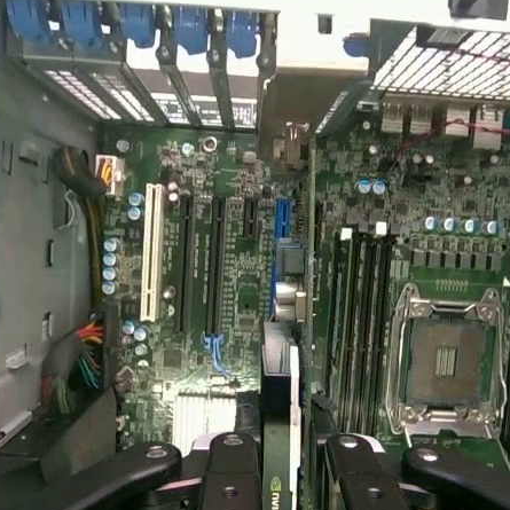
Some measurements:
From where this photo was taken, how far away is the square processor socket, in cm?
30.2 cm

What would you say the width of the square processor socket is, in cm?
7.8 cm

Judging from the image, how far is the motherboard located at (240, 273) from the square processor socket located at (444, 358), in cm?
14.8 cm

